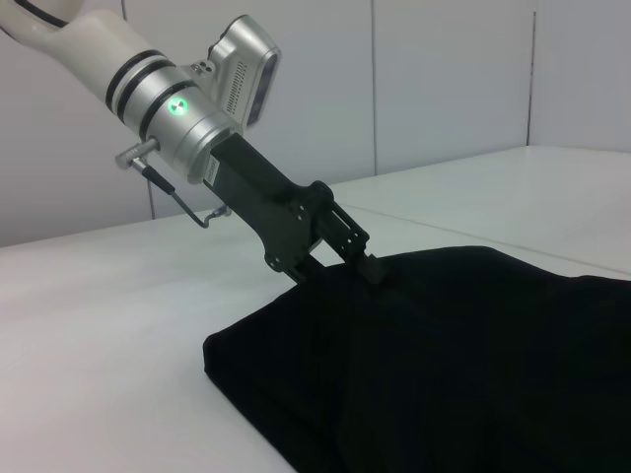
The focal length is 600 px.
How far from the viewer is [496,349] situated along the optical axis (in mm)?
382

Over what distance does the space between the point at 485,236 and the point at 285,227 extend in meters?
0.288

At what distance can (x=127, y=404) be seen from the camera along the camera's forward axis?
1.192 feet

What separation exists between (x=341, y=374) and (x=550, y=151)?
0.979 meters

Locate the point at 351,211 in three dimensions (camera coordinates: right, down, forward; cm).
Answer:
(4.0, -3.6, 79.9)

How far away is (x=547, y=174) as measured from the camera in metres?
0.973

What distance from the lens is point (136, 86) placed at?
0.439 metres

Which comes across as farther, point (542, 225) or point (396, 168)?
point (396, 168)

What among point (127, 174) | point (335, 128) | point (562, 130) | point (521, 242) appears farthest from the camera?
point (562, 130)

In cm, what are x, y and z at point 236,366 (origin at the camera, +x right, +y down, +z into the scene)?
(-5.5, 8.2, 38.5)

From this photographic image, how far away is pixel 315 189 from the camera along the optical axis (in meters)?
0.443

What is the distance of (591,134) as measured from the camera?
114.9cm

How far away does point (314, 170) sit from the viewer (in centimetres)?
100.0

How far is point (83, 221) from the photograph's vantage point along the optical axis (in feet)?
2.705

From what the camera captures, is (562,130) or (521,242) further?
(562,130)

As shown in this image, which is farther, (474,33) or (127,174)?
(474,33)

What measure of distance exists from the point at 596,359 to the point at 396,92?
761mm

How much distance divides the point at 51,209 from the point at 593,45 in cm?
96.2

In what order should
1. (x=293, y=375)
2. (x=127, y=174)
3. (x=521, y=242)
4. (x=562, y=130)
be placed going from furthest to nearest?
(x=562, y=130), (x=127, y=174), (x=521, y=242), (x=293, y=375)

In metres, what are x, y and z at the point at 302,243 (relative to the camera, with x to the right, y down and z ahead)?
(-0.015, 0.004, 0.447)

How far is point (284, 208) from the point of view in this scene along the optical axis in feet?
1.440

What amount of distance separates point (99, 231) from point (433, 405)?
587 mm

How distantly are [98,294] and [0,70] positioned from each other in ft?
1.209
